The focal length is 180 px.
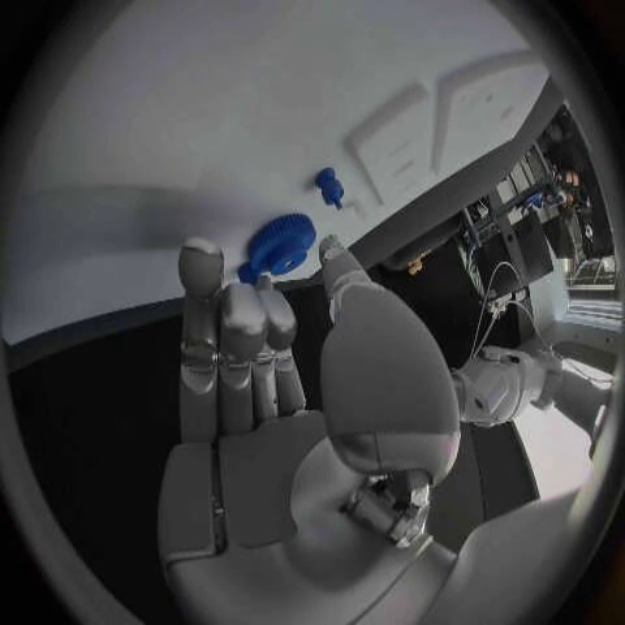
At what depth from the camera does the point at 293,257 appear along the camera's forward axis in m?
0.138

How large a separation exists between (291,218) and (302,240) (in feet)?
0.058

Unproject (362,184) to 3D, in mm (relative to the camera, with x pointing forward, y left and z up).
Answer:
(121, -44, 81)

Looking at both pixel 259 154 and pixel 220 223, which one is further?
pixel 220 223

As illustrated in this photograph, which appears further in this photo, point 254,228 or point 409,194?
point 409,194

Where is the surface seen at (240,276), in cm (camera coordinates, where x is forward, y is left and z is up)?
(15.4, 6.2, 2.7)

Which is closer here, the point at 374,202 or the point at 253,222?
the point at 253,222

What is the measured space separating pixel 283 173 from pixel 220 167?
0.034 meters

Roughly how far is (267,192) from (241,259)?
0.218 ft

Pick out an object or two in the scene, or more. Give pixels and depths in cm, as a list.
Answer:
- gear (280, 244): 12.8 cm

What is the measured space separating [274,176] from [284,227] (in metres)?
0.037

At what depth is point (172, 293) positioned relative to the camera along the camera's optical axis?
0.127 m

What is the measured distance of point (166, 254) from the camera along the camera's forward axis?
8.5 cm

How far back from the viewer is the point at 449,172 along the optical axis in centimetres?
14.1

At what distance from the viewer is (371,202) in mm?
156

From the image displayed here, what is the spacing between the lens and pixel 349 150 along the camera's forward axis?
83 mm

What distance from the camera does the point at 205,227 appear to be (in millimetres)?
87

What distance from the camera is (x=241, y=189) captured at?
78 millimetres
